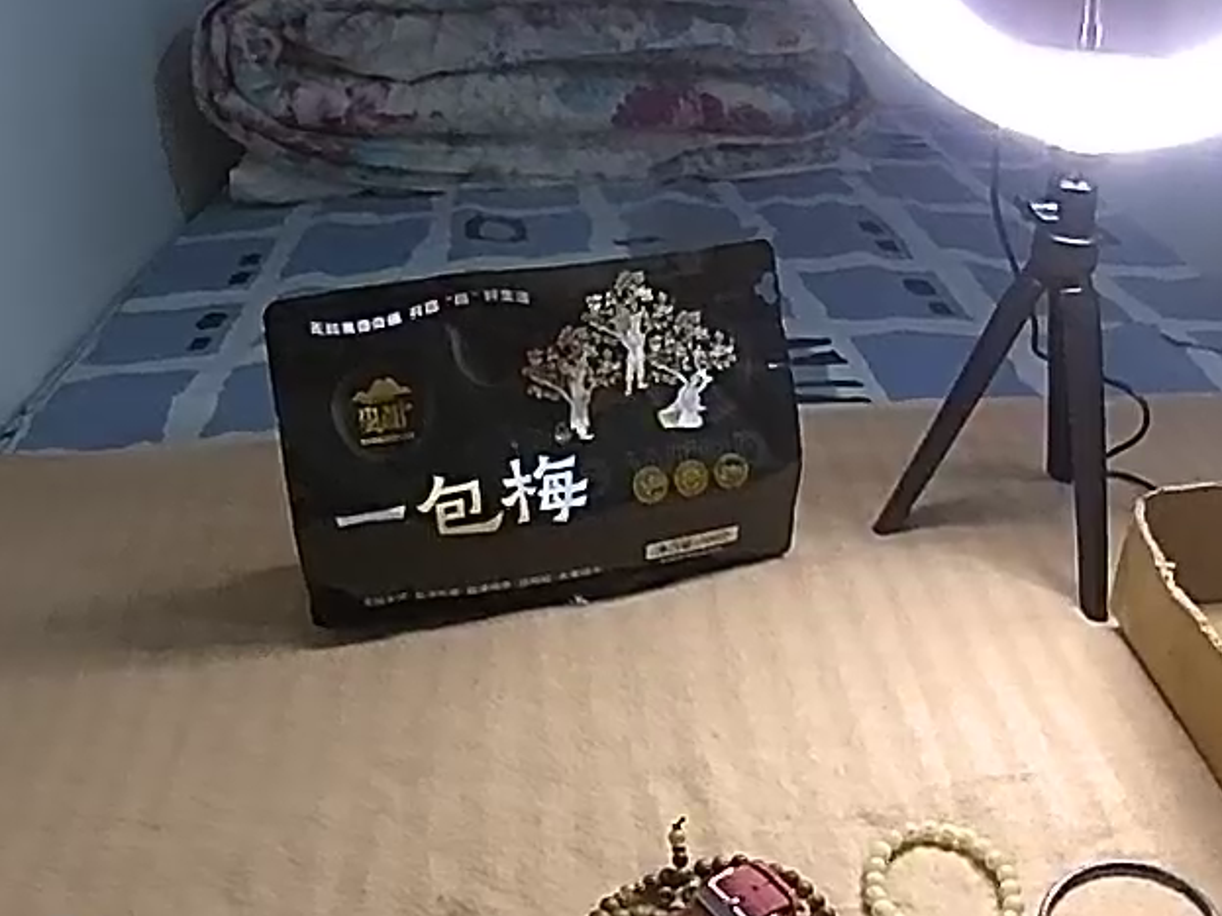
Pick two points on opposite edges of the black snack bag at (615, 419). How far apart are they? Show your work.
Real span ~ 23.8 cm
Edge pixels: (283, 471), (797, 392)
Span in pixels = sqrt((797 - 283)**2 + (471 - 392)**2) = 520 px
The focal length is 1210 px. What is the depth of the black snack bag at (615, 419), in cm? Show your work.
Depth = focal length * real span / span in pixels = 1210 * 23.8 / 520 = 55.4 cm
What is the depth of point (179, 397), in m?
0.809
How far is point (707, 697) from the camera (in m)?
0.505
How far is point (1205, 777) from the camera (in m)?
0.449
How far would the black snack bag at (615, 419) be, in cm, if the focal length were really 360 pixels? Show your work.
Depth = focal length * real span / span in pixels = 360 * 23.8 / 520 = 16.5 cm
